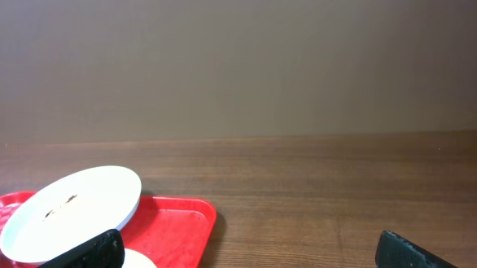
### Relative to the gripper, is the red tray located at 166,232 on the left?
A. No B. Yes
B

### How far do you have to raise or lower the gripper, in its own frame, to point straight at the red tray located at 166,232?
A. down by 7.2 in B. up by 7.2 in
A

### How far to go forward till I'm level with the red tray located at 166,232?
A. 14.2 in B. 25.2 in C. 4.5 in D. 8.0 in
D

